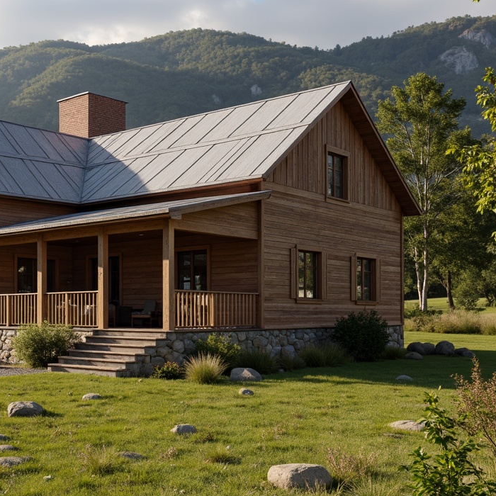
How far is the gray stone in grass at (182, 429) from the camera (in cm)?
911.7
